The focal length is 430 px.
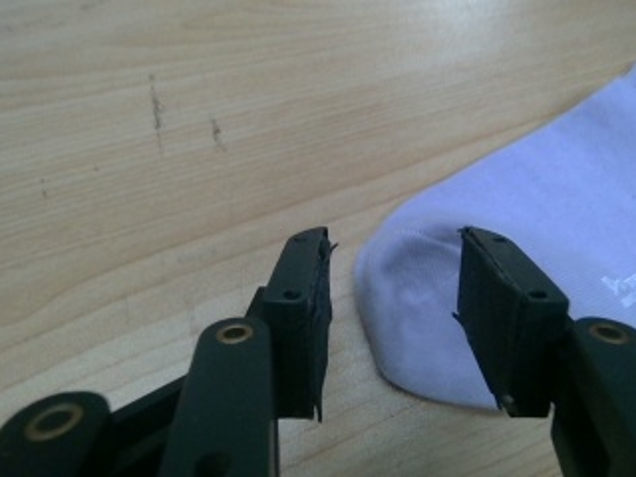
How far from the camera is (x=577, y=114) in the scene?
0.477 feet

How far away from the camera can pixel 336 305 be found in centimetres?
13.3

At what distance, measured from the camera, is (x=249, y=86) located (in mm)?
175

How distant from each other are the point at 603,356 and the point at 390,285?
0.234 feet

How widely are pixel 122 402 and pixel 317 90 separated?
0.13 meters

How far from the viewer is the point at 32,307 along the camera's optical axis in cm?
14.2

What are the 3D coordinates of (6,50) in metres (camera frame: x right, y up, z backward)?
(-0.132, 0.080, -0.194)

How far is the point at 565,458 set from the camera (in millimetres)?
66

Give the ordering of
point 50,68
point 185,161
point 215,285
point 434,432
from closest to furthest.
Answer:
point 434,432, point 215,285, point 185,161, point 50,68

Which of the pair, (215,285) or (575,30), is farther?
(575,30)

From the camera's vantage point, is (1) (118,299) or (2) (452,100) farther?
(2) (452,100)

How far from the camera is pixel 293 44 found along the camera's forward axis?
7.21 inches

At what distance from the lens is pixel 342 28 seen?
185mm

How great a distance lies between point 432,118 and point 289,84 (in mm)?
58

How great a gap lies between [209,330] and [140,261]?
8.3 cm

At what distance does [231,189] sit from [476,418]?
0.11 metres

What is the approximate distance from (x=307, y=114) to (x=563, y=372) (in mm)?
129

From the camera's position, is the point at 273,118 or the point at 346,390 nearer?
the point at 346,390

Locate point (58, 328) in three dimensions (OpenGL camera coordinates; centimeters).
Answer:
(-7.9, -2.8, -13.8)

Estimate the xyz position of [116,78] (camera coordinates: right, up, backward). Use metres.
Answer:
(-0.082, 0.065, -0.182)

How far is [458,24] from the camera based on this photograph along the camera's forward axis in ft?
0.60

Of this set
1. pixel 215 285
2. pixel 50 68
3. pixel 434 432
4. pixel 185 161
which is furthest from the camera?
pixel 50 68

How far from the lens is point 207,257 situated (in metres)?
0.14
